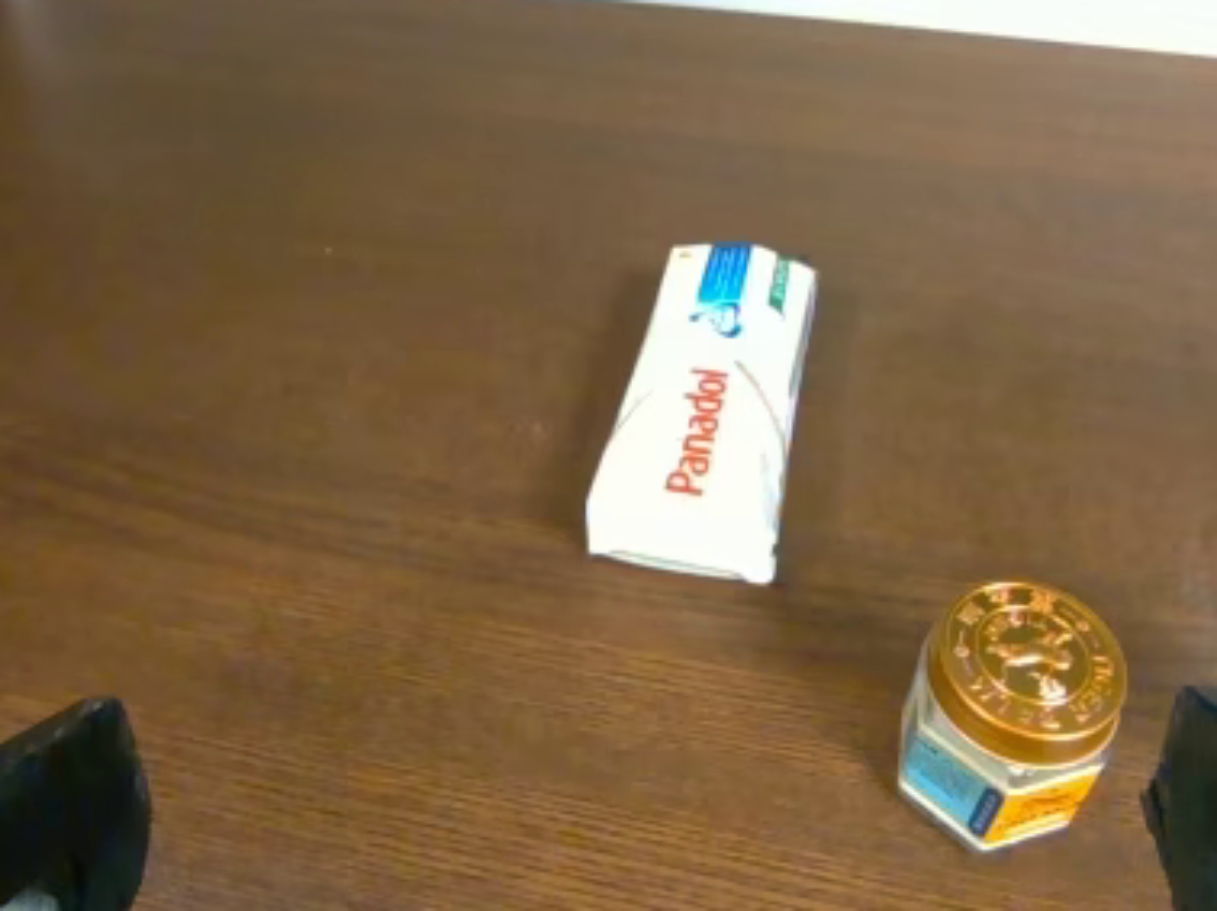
Does the container at [1012, 716] measure wider than 69 millimetres across? Reply YES or NO.
Answer: NO
Next: overall length of the container at [1012, 716]. (Unit: mm)
Answer: ~60 millimetres
How far is the container at [1012, 716] from me, looking through this camera, in mm?
Answer: ~206 millimetres
